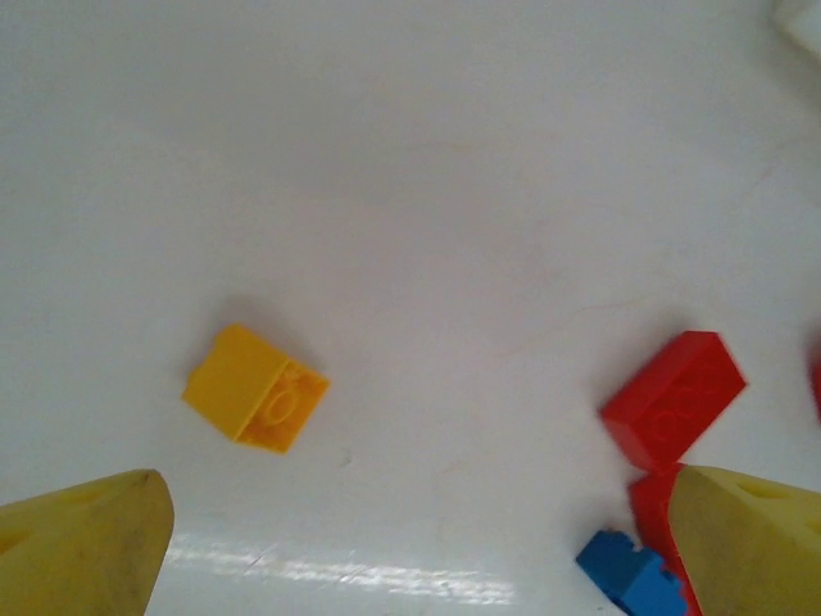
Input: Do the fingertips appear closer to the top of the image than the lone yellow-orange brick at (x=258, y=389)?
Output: No.
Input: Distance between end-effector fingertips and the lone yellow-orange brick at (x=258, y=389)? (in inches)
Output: 3.2 inches.
